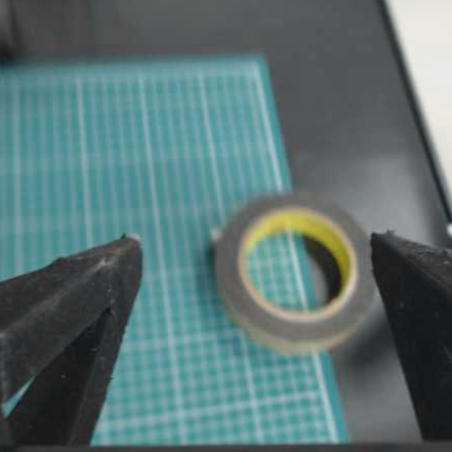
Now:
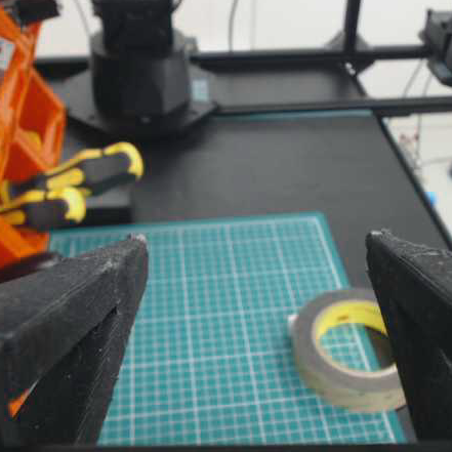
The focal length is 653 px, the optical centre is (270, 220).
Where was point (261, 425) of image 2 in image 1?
[176, 372]
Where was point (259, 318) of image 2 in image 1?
[178, 222]
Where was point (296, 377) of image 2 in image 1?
[218, 307]
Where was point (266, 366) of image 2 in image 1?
[184, 290]
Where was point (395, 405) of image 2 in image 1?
[329, 346]
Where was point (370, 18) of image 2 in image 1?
out of view
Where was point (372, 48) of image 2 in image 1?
out of view
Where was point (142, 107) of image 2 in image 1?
out of view
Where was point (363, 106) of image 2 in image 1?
out of view
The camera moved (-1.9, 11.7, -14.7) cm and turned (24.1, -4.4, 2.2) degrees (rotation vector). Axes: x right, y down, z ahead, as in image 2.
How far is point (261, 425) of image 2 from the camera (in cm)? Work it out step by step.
Same point in image 1: (176, 372)
Lens distortion: small
Without the rotation = (176, 372) rotated by (-24.1, 4.4, -2.2) degrees = (226, 716)
Disparity in y = 716 - 425 = 291 px
Pixels from centre = 716 - 220 = 496 px
Depth = (focal length × move down - pixels from centre × move ahead) / disparity = (653 × 11.7 - 496 × (-14.7)) / 291 = (7640.1 - (-7291.2)) / 291 = 14931.3 / 291 = 51.3 cm
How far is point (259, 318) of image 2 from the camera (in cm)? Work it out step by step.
Same point in image 1: (178, 222)
Lens distortion: small
Without the rotation = (178, 222) rotated by (-24.1, 4.4, -2.2) degrees = (229, 516)
Disparity in y = 516 - 318 = 198 px
Pixels from centre = 516 - 220 = 296 px
Depth = (focal length × move down - pixels from centre × move ahead) / disparity = (653 × 11.7 - 296 × (-14.7)) / 198 = (7640.1 - (-4351.2)) / 198 = 11991.3 / 198 = 60.6 cm
